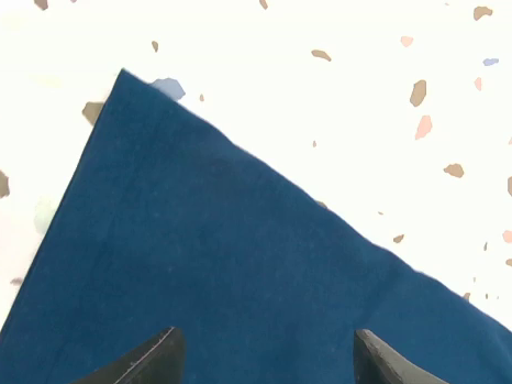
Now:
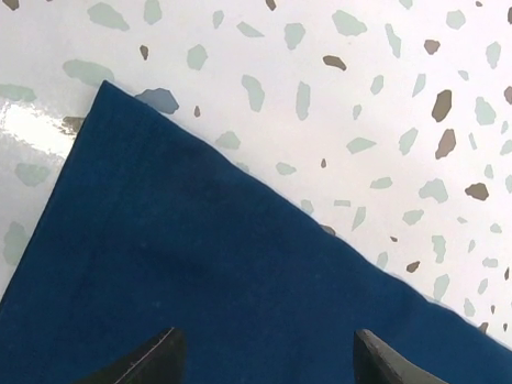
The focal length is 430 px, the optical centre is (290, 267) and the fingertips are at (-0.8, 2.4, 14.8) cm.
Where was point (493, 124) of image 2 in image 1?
[465, 110]
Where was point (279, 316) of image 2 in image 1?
[278, 281]
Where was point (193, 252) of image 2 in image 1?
[201, 222]
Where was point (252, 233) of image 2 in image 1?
[252, 206]
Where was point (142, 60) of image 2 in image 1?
[154, 52]
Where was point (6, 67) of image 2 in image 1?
[37, 58]
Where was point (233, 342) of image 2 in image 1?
[238, 305]
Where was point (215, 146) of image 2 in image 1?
[219, 128]
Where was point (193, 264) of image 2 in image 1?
[201, 233]
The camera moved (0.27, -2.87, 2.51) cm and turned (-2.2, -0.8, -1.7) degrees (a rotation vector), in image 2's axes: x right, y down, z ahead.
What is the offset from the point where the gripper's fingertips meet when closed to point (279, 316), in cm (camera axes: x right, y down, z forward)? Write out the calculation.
In image 1: (278, 281)
Lens distortion: small
Corrected for the turn = (278, 281) rotated by (2.2, 0.8, 1.7) degrees = (284, 264)
Shift in y = 264 - 316 = -52 px
Pixels from centre = 264 - 267 = -3 px
Depth = (focal length × move down - pixels from centre × move ahead) / shift = (430 × (-2.87) - (-3) × 2.51) / (-52) = (-1234.1 - (-7.53)) / (-52) = -1226.57 / (-52) = 23.6 cm
Right of the camera = (x - centre x) × depth / focal length = (279 - 290) × 23.6 / 430 = -0.6 cm
Down from the camera = (y - centre y) × depth / focal length = (316 - 267) × 23.6 / 430 = 2.7 cm
Offset = (right, down, depth) - fingertips = (-0.6, 2.7, 23.6) - (-0.8, 2.4, 14.8) = (0.2, 0.3, 8.8) cm
Would the fingertips close on that exact spot? no
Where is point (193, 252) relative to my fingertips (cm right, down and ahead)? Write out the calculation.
In image 1: (201, 222)
Lens distortion: small
Corrected for the turn = (201, 222) rotated by (2.2, 0.8, 1.7) degrees = (208, 203)
Shift in y = 203 - 252 = -49 px
Pixels from centre = 203 - 267 = -64 px
Depth = (focal length × move down - pixels from centre × move ahead) / shift = (430 × (-2.87) - (-64) × 2.51) / (-49) = (-1234.1 - (-160.64)) / (-49) = -1073.46 / (-49) = 21.9 cm
Right of the camera = (x - centre x) × depth / focal length = (193 - 290) × 21.9 / 430 = -4.9 cm
Down from the camera = (y - centre y) × depth / focal length = (252 - 267) × 21.9 / 430 = -0.8 cm
Offset = (right, down, depth) - fingertips = (-4.9, -0.8, 21.9) - (-0.8, 2.4, 14.8) = (-4.1, -3.2, 7.1) cm
Would the fingertips close on that exact spot? no
